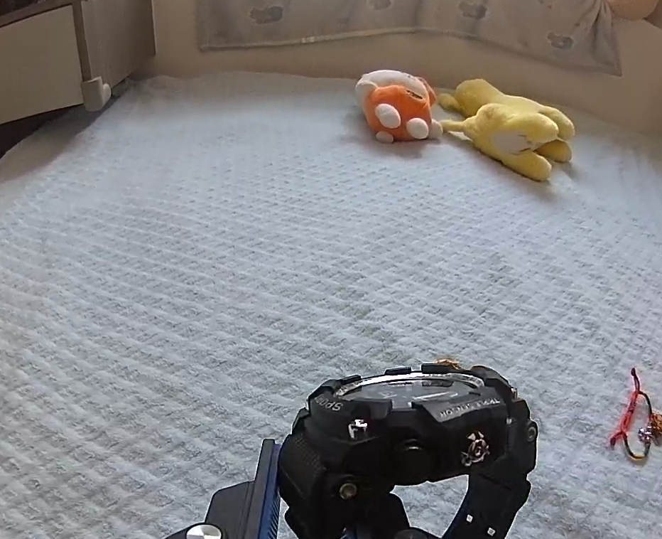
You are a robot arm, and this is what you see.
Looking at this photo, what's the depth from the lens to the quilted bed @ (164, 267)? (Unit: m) approximately 0.397 m
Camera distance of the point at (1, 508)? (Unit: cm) approximately 19.7 cm
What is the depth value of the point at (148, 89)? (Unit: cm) approximately 86.0 cm
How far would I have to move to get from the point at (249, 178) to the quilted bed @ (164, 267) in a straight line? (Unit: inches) approximately 7.6 in
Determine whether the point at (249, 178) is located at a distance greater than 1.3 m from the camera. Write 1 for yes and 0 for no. 0
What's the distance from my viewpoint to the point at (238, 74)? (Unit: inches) approximately 37.5 in
